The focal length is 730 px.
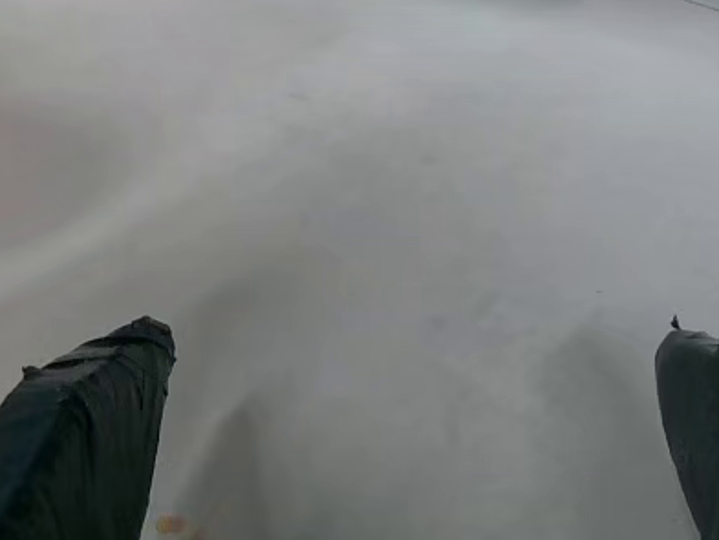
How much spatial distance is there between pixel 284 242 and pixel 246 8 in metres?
0.102

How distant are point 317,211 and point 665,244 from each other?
0.073 metres

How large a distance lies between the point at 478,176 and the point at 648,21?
9.5cm

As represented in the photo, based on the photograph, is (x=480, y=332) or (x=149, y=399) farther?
(x=480, y=332)

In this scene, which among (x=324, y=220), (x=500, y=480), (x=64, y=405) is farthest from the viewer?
(x=324, y=220)

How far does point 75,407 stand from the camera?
0.070 m

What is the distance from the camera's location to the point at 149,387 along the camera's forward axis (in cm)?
9.1

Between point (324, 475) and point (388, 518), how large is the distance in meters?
0.012

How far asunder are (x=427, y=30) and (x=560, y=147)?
0.199 feet

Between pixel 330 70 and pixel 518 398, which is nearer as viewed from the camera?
pixel 518 398

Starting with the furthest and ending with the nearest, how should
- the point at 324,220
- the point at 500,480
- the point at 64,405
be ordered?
the point at 324,220, the point at 500,480, the point at 64,405

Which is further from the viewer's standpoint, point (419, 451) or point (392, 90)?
point (392, 90)

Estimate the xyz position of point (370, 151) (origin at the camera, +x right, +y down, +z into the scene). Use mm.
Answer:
(3, -28, 174)

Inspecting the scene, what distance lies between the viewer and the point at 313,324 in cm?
13.5

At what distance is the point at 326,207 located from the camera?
159 mm

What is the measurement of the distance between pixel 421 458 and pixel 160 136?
0.105 meters

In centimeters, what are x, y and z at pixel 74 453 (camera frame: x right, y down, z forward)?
(-2.7, 1.7, 6.7)

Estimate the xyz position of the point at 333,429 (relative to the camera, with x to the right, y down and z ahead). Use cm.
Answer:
(-0.4, 2.6, 11.9)

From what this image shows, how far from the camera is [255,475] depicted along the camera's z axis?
11.3 centimetres

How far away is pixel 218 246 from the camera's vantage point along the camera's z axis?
0.491 ft

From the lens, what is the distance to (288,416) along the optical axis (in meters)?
0.120

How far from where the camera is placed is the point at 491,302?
0.139 meters

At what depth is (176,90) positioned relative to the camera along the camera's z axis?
0.186 meters
